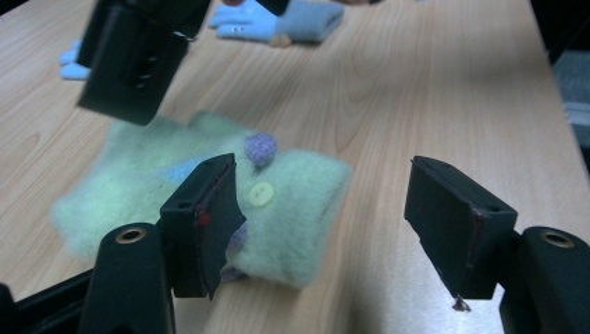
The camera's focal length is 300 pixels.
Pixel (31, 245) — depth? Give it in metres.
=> That's 0.162 m.
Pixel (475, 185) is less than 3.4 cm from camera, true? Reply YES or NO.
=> NO
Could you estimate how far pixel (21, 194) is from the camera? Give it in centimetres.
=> 18.7 cm or so.
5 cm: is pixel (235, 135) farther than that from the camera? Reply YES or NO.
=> YES
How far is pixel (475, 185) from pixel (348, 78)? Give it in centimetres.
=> Straight line: 16.2 cm.
